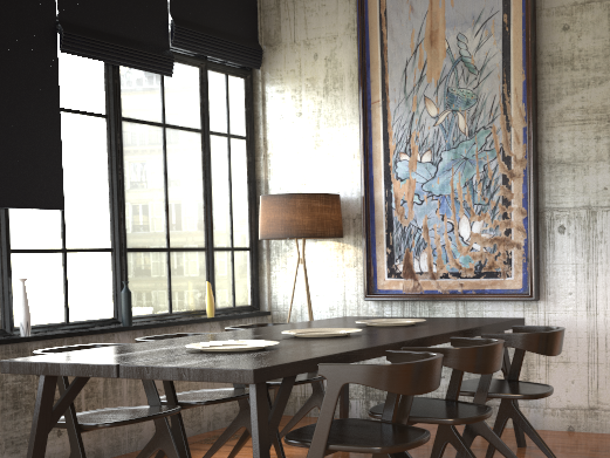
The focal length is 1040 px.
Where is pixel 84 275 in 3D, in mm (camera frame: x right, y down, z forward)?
(-1661, 364, 8081)

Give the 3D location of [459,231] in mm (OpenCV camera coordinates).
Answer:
(1335, 17, 8924)

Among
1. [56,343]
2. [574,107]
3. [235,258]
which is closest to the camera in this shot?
[56,343]

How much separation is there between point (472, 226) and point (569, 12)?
193 cm

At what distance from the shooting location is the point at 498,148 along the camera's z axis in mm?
8745

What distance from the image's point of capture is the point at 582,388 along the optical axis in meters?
8.38

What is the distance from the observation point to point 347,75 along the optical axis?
9.60m

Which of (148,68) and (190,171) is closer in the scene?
(148,68)

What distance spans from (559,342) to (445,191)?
2.52 m

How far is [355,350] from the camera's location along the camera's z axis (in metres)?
5.61

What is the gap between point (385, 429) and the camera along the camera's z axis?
5.45 m

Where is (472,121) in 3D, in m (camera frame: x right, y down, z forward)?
(1.43, -0.92, 8.87)

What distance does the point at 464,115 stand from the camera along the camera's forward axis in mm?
8914

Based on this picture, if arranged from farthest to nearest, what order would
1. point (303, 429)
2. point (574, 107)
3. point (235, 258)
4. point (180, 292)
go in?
point (235, 258) → point (180, 292) → point (574, 107) → point (303, 429)

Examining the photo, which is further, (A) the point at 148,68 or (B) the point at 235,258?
(B) the point at 235,258

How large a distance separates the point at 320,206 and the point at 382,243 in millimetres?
697

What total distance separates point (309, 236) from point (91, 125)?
6.57 ft

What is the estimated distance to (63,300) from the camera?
25.8 feet

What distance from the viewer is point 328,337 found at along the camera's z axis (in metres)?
6.50

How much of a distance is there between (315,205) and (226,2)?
207cm

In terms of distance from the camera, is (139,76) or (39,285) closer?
(39,285)

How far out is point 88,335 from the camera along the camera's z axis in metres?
7.93

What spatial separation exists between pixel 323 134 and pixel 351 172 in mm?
468
